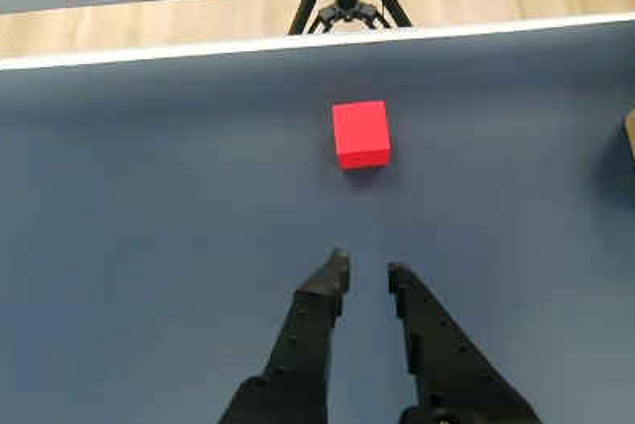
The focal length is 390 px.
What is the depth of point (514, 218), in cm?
24.2
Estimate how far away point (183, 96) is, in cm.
26.6
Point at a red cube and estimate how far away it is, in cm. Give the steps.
Pixel: (360, 122)
Endpoints: (358, 102), (364, 166)
Size in pixels = sqrt((364 - 358)^2 + (166 - 102)^2) = 64 px
True size: about 3.9 cm
Distance = focal length * true size / size in pixels = 390 * 3.9 / 64 = 23.8 cm
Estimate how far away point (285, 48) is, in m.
0.272
